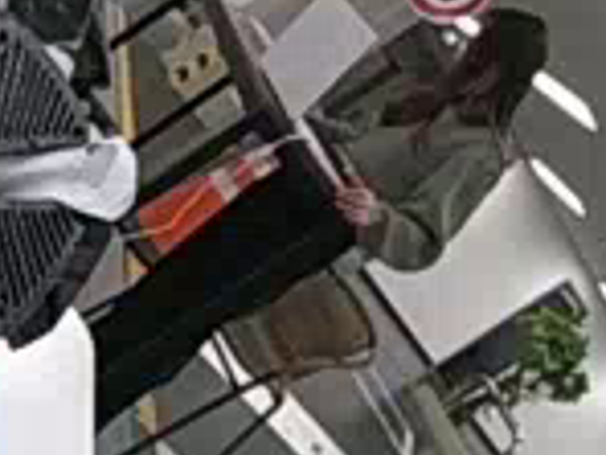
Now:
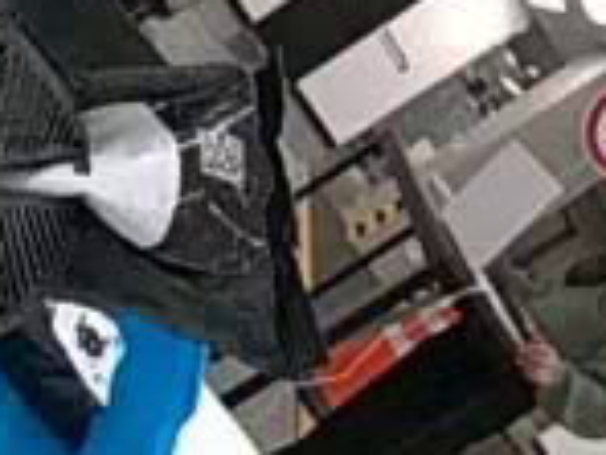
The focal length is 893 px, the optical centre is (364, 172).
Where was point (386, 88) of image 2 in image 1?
out of view
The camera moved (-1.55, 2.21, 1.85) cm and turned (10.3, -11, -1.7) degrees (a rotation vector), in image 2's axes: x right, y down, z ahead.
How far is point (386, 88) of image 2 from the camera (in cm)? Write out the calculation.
In image 1: out of view, so can't triangulate
Depth ≈ 738.1 cm
